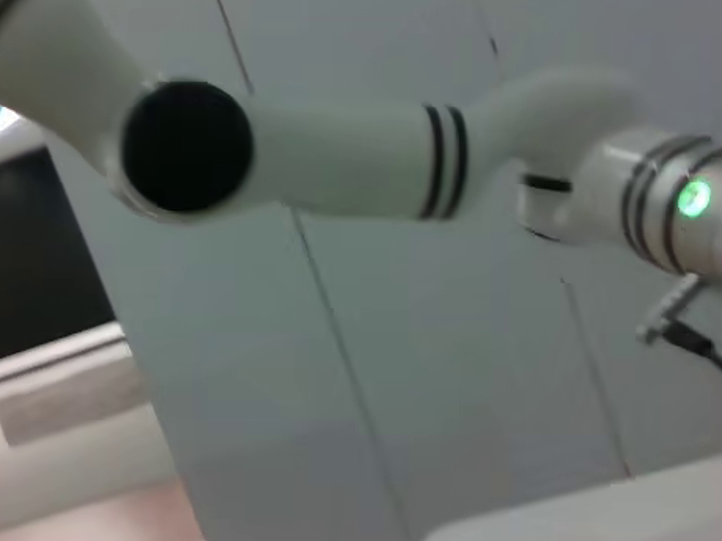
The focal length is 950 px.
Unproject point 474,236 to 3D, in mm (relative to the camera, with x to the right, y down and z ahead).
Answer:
(180, -54, 1531)

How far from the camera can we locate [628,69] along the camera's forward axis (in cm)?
133.0

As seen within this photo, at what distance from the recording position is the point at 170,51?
1.461 meters

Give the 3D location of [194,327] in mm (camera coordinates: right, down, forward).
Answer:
(-298, 103, 1687)

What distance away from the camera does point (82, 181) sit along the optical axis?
164.2cm

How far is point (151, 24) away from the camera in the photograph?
145.6cm

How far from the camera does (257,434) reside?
1730 millimetres

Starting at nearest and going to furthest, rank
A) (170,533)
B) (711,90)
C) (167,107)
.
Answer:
(167,107) < (711,90) < (170,533)

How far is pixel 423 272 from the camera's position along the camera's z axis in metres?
1.569

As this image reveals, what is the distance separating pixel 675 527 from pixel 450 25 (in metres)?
0.887

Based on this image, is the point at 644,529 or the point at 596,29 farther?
the point at 596,29

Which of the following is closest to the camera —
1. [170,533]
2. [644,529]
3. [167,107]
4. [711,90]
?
[167,107]

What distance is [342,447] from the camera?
1.702 metres

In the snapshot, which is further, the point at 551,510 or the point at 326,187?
the point at 551,510

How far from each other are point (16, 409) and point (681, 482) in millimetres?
4055

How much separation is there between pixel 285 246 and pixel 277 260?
0.098ft

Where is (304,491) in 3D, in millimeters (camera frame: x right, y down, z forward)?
(-105, 410, 1746)

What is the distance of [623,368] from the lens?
155.3 cm

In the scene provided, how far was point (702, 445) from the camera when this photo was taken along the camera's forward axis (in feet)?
5.133

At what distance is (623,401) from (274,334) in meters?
0.594

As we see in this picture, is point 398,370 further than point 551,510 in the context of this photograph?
Yes

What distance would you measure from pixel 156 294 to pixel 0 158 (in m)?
2.893

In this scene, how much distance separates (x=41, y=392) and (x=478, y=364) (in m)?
3.149
